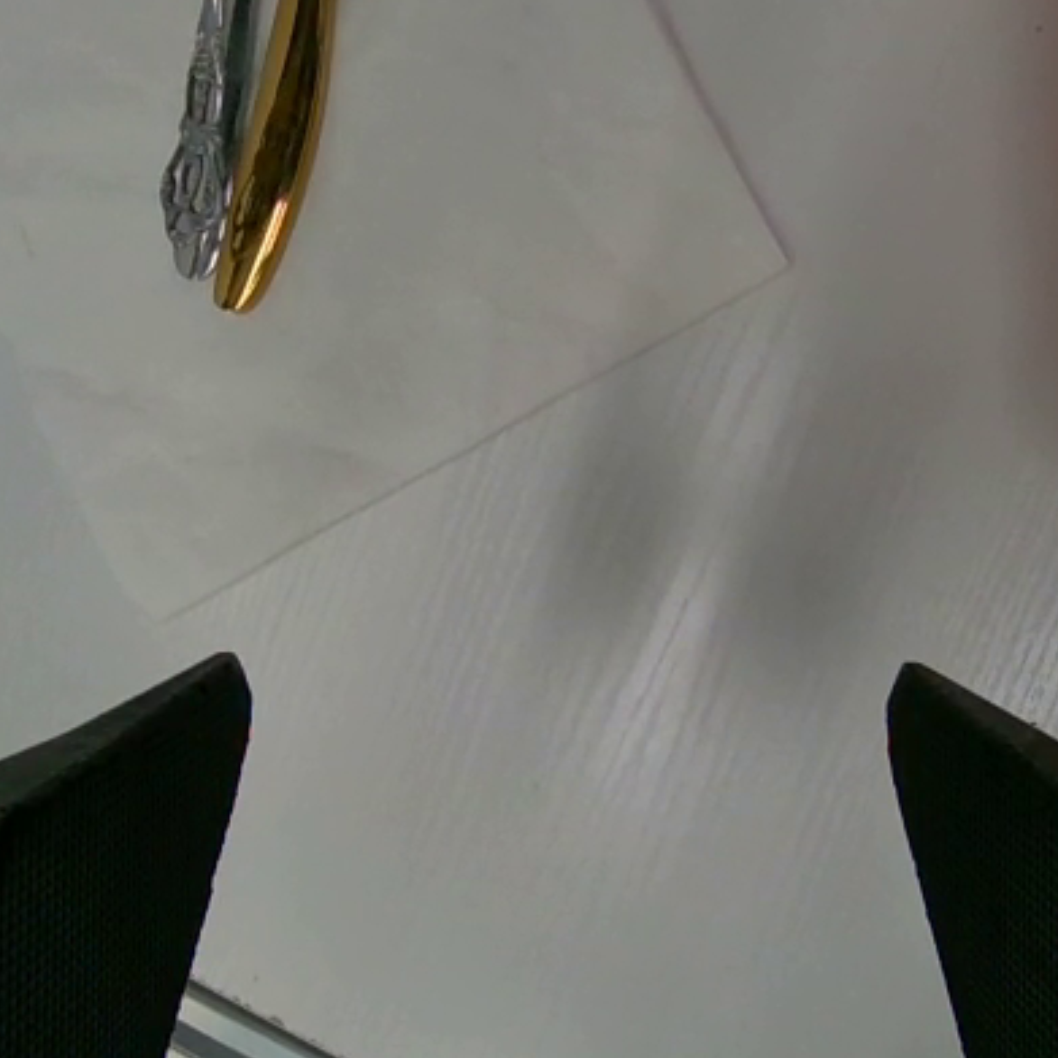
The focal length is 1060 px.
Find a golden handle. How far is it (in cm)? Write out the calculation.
Pixel: (282, 142)
Edges: (257, 97), (320, 113)
Apparent size = sqrt((320 - 257)^2 + (113 - 97)^2) = 65 px
Physical size ≈ 1.7 cm
Distance = focal length * physical size / apparent size = 1060 * 1.7 / 65 = 27.7 cm
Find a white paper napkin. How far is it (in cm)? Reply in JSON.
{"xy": [534, 209], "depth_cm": 26.4}
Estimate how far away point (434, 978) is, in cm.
29.5
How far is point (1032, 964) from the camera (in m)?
0.102
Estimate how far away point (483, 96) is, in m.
0.263
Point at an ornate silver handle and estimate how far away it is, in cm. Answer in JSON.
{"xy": [196, 177], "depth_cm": 28.1}
